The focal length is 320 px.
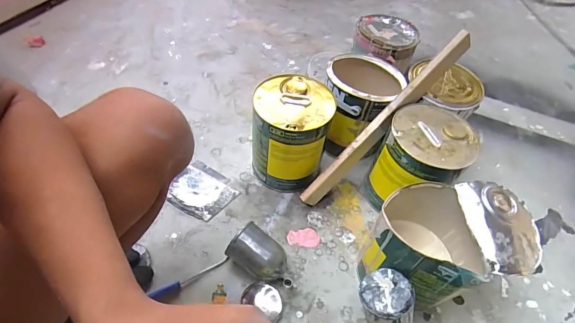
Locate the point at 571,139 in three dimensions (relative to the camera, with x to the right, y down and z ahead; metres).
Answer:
(0.823, -0.062, 0.937)

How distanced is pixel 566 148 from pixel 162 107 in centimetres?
107.1

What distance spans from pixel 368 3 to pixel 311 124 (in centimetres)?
96.7

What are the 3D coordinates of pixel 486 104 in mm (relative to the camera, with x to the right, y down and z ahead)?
(606, -172, 983)

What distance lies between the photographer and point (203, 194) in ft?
2.39

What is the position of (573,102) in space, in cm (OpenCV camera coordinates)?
(93.5, -19.3, 105.7)

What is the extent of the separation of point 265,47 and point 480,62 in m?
0.74

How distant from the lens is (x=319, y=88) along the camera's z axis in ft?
2.22

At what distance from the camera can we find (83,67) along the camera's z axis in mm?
995

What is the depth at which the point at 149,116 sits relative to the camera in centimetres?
34.9

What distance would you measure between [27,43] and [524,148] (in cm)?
153.9

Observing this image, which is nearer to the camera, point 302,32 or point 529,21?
point 302,32

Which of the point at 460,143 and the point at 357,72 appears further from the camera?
the point at 357,72

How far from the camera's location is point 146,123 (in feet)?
1.12

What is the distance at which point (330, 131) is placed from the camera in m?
0.78

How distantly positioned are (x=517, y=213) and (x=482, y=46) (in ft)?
3.04

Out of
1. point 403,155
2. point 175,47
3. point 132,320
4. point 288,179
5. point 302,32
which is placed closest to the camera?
point 132,320

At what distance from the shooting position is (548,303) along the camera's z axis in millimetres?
645

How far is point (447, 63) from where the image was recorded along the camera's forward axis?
65.1 cm

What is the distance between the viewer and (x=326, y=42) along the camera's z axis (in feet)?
3.84

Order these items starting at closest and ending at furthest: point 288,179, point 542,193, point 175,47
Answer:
point 288,179, point 542,193, point 175,47

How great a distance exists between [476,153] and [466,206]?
0.13 meters
